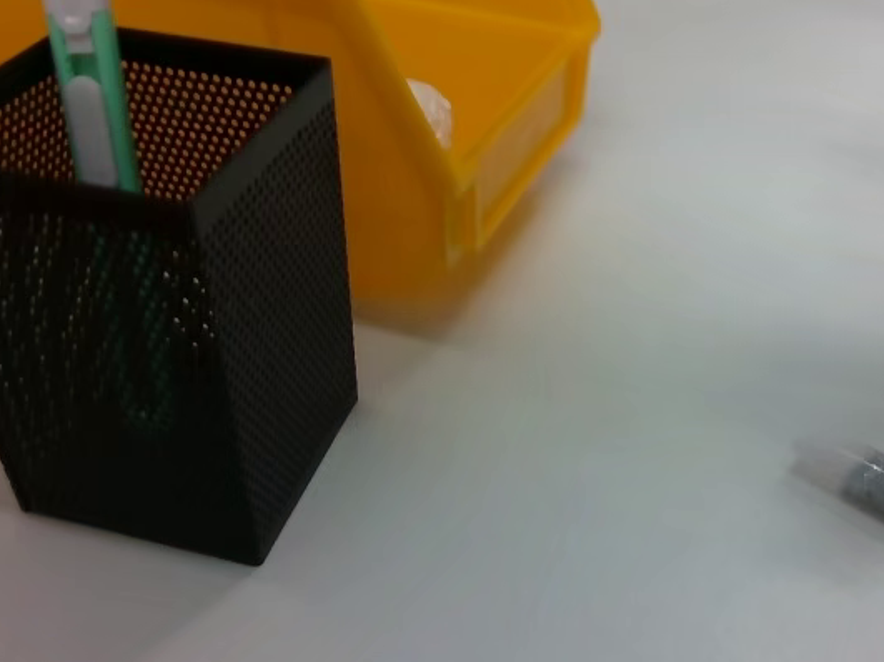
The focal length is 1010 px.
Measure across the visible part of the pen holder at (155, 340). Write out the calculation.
Actual size ≈ 12.7 cm
Edges: (157, 35), (157, 541)
Size in the image = 541 − 35 = 506 px
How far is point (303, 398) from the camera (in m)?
0.267
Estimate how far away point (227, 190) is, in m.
0.204
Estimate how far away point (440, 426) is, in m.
0.303
